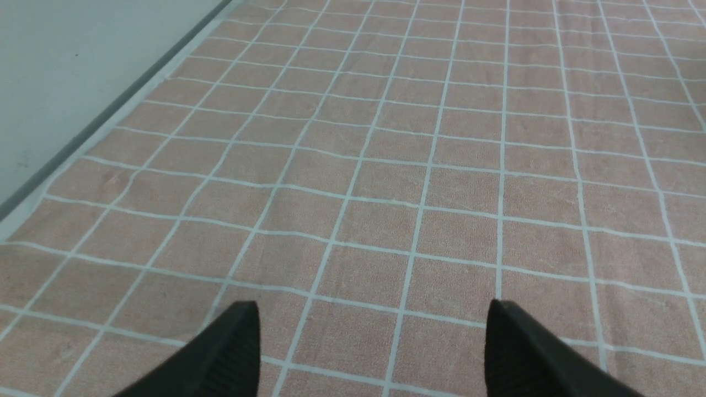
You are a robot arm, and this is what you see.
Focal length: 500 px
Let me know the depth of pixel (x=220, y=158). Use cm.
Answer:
34.8 cm.
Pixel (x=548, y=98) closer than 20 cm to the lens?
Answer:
No.
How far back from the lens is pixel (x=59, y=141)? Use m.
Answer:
0.387 m.
